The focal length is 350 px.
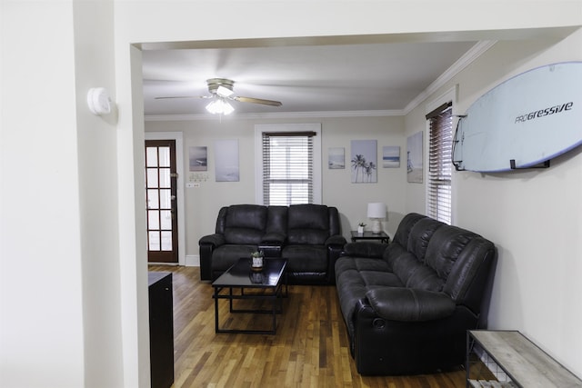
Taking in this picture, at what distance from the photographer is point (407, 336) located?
2.38 metres

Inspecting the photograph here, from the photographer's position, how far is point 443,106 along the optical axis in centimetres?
342

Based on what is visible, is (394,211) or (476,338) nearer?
(476,338)

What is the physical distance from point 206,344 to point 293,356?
758mm

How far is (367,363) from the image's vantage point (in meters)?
2.42

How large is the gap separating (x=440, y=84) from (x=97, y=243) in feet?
11.0

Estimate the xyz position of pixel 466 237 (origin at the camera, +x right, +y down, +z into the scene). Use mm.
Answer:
(1258, 312, 2529)

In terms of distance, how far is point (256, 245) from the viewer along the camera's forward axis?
16.0 ft

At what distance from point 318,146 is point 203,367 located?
3.54 m

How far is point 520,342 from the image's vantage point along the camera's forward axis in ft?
6.49

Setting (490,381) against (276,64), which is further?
(276,64)

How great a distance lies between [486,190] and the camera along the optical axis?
2613mm

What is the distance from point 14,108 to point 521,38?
7.00ft

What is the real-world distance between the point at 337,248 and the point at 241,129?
238cm

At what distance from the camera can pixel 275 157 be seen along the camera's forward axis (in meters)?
5.45

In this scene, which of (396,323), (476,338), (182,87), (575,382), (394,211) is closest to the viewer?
(575,382)

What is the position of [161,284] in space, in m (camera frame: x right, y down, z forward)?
(-0.79, 0.55, 2.16)

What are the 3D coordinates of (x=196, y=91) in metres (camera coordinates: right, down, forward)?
(-1.06, -1.15, 3.97)

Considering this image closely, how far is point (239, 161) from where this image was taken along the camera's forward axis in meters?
5.47

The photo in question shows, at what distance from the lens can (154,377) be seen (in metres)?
2.11

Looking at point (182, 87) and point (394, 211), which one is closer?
point (182, 87)

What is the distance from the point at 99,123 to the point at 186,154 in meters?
4.18

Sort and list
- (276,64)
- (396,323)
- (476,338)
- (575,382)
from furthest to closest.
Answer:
(276,64), (396,323), (476,338), (575,382)
